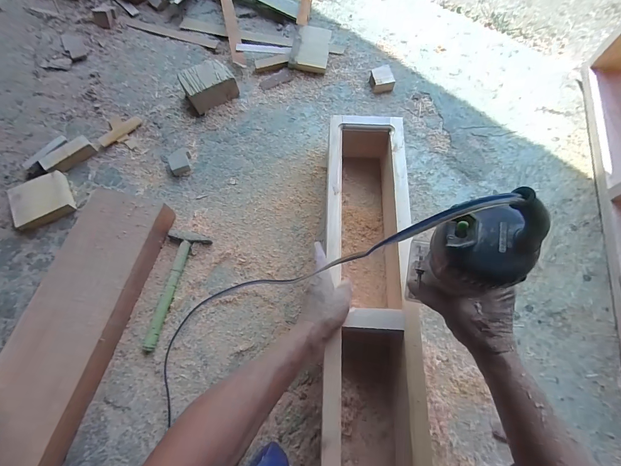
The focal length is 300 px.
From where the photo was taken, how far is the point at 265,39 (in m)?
0.90

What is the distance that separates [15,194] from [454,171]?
3.251ft

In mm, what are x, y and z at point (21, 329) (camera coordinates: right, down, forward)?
(-509, 170, 531)

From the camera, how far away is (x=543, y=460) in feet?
0.89

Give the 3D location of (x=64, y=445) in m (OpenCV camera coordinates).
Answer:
(-0.407, 0.352, 0.499)

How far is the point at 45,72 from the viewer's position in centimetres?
84.2

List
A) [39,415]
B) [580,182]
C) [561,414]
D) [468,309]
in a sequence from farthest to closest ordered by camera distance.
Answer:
[580,182], [561,414], [39,415], [468,309]

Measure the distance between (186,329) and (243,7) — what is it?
3.063 feet

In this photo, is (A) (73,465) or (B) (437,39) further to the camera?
(B) (437,39)

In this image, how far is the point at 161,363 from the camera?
558 mm

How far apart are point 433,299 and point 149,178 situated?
67.8 centimetres

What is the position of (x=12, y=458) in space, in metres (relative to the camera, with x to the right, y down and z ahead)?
(-0.439, 0.332, 0.444)

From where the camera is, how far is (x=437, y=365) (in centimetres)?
53.8

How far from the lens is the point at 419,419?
421 millimetres

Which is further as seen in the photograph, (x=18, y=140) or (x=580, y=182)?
(x=18, y=140)

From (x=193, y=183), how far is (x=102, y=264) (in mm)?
251

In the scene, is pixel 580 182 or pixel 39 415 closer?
pixel 39 415

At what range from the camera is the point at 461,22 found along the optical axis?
86.6 centimetres

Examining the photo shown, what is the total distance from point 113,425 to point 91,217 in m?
0.38

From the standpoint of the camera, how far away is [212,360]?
561 mm

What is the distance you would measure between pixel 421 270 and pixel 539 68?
82.3 centimetres

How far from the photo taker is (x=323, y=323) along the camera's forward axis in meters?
0.42

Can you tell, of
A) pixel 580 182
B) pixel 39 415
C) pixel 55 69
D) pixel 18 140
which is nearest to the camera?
pixel 39 415
